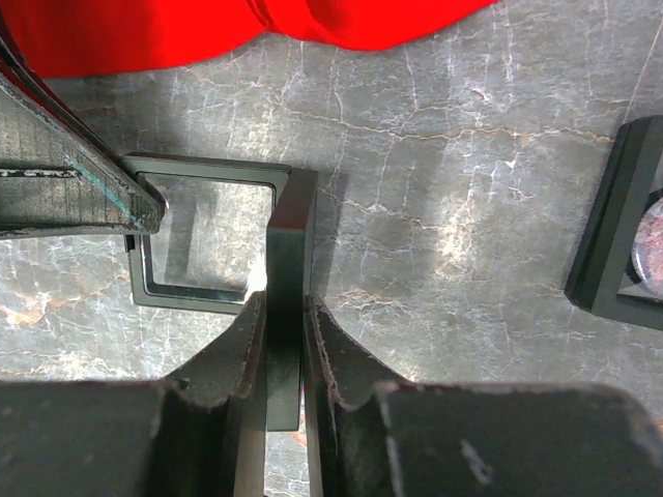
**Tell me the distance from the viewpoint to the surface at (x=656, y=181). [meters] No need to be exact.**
0.17 m, roughly.

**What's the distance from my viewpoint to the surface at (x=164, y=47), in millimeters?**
190 mm.

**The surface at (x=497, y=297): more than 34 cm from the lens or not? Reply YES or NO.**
NO

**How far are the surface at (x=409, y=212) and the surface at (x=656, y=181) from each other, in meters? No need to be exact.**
0.09 m

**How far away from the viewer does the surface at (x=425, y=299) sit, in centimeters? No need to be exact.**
20 cm.

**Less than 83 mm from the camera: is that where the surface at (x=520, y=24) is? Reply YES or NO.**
NO

